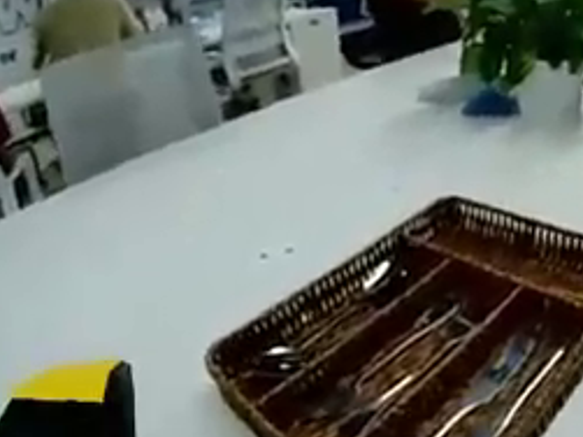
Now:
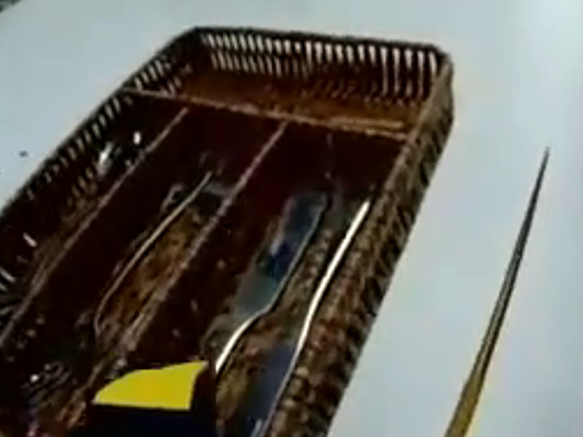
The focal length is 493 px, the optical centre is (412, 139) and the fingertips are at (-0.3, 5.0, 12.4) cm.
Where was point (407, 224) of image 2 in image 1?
out of view
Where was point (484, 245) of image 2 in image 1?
out of view
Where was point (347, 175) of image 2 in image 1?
[553, 329]
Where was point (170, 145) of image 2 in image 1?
[434, 283]
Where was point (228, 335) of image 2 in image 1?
[456, 411]
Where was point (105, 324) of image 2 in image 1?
[364, 387]
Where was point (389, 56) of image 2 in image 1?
out of view
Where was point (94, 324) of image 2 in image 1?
[355, 385]
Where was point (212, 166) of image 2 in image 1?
[458, 301]
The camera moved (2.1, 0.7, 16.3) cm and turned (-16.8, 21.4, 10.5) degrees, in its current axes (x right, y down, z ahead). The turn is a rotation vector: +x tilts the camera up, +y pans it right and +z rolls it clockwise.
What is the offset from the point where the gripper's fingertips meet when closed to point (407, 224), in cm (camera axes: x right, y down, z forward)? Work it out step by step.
Same point in image 1: out of view, so can't triangulate
Depth ≈ 28.4 cm
Right of the camera = (x − centre x) × depth / focal length = (407 − 412) × 28.4 / 493 = -0.3 cm
Down from the camera = (y − centre y) × depth / focal length = (224 − 139) × 28.4 / 493 = 4.9 cm
From the fingertips = (right, down, depth) − fingertips = (-0.3, 4.9, 28.4) − (-0.3, 5.0, 12.4) = (0.0, -0.1, 16.0) cm
If I closed now, would that point be between the fingertips? no
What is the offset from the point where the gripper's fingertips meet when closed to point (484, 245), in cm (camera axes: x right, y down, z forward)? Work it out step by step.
Same point in image 1: out of view, so can't triangulate
Depth ≈ 28.2 cm
Right of the camera ≈ 4.2 cm
Down from the camera ≈ 6.2 cm
From the fingertips = (right, down, depth) − fingertips = (4.2, 6.2, 28.2) − (-0.3, 5.0, 12.4) = (4.5, 1.2, 15.8) cm
If I closed now, would that point be between the fingertips? no
